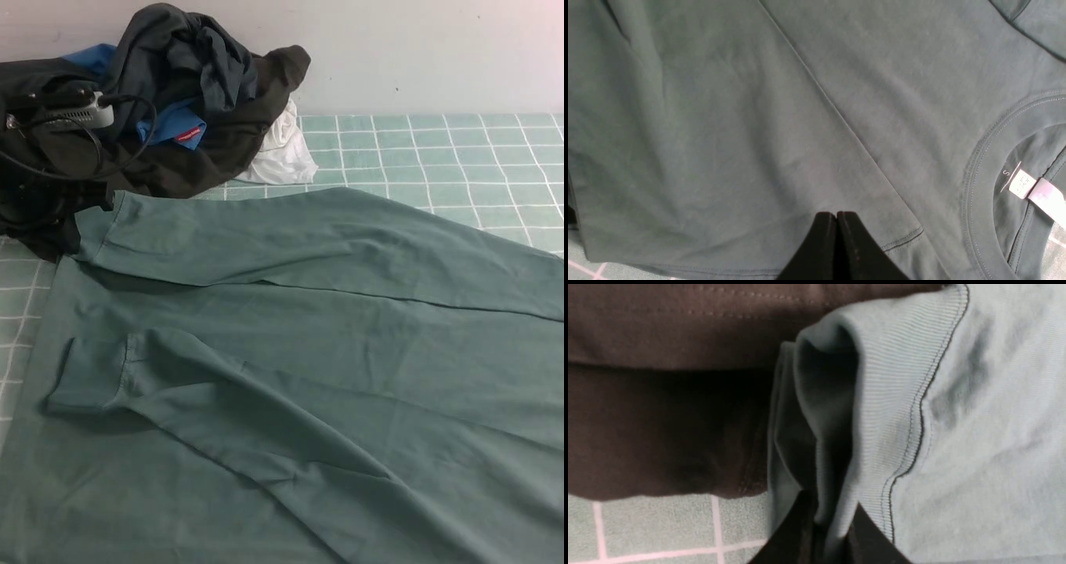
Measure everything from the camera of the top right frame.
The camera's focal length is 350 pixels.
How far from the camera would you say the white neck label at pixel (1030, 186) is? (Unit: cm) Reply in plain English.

The camera sees the white neck label at pixel (1030, 186) at a depth of 29.5 cm.

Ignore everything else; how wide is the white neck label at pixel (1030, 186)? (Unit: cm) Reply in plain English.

For the white neck label at pixel (1030, 186), the width is 1.8 cm.

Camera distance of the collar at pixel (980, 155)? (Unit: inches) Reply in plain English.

Seen from the camera, the collar at pixel (980, 155) lies at a depth of 11.4 in.

